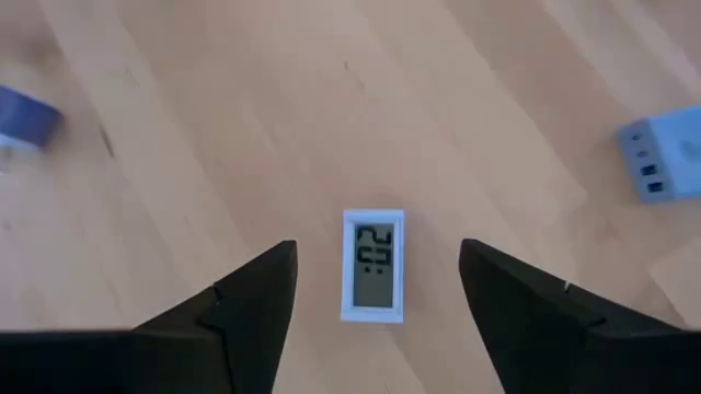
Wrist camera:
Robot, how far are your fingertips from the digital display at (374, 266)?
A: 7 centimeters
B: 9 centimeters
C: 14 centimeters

B

